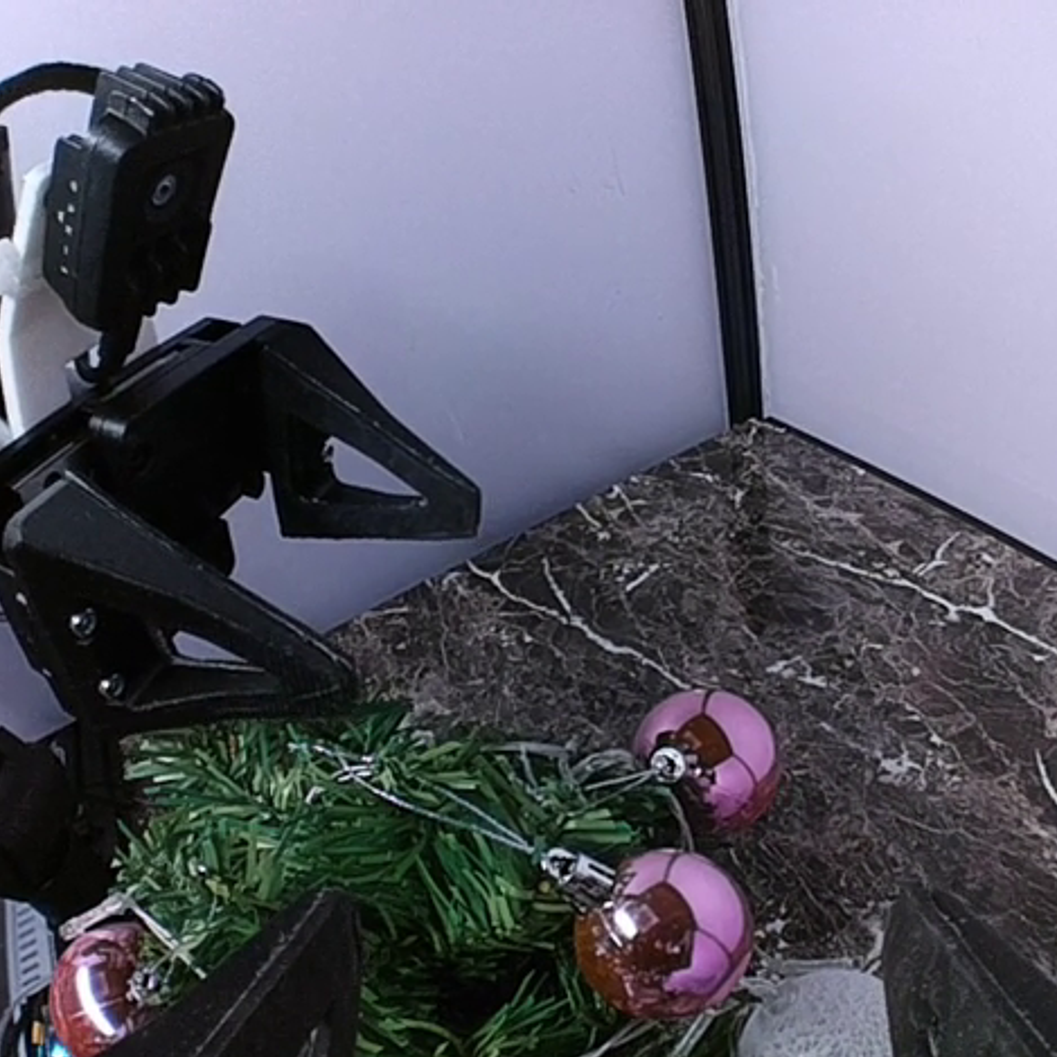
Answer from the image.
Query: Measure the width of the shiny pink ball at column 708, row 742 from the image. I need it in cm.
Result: 5 centimeters.
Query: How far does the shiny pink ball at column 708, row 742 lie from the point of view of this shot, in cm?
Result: 22 centimeters.
